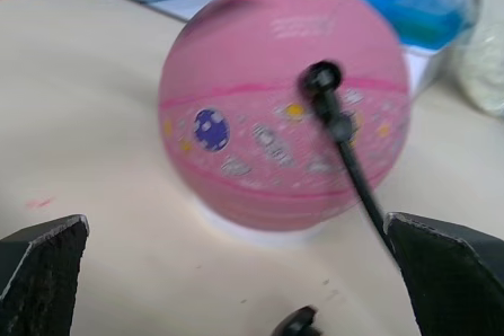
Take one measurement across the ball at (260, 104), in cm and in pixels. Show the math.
True size ~ 15.1 cm
Edge pixels: (159, 104), (408, 104)
Size in the image = 408 - 159 = 249 px
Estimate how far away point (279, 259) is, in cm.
30.9
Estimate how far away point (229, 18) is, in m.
0.24
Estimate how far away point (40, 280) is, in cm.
7.5
